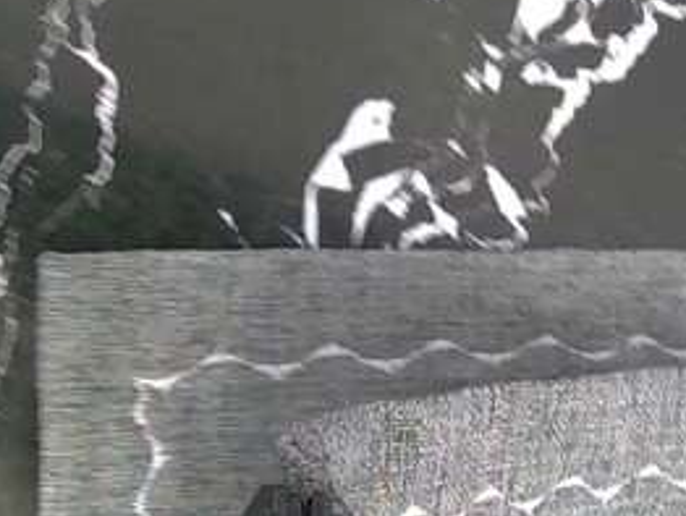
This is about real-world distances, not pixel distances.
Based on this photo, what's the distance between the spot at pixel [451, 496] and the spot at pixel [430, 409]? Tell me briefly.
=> It's about 0.018 m.
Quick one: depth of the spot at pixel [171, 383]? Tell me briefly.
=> The camera is 0.201 m from the spot at pixel [171, 383].
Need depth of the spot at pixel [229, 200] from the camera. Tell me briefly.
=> The camera is 0.206 m from the spot at pixel [229, 200].
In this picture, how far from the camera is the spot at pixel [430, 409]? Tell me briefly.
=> 0.178 m.
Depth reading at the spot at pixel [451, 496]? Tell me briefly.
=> Roughly 0.182 m from the viewpoint.
